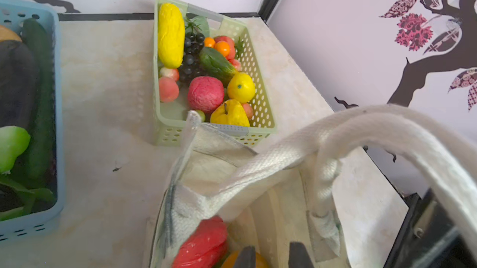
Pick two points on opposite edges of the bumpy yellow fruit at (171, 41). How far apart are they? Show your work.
Actual size: about 11.8 cm
Edges: (171, 3), (171, 68)
Apparent size = 68 - 3 = 65 px
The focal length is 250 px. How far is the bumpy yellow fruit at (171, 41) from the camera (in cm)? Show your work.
Distance from the camera = focal length * actual size / apparent size = 250 * 11.8 / 65 = 45.4 cm
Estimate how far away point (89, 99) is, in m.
0.401
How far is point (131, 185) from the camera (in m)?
0.364
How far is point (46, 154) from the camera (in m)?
0.269
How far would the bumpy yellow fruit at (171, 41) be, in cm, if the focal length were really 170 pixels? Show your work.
Distance from the camera = focal length * actual size / apparent size = 170 * 11.8 / 65 = 30.9 cm
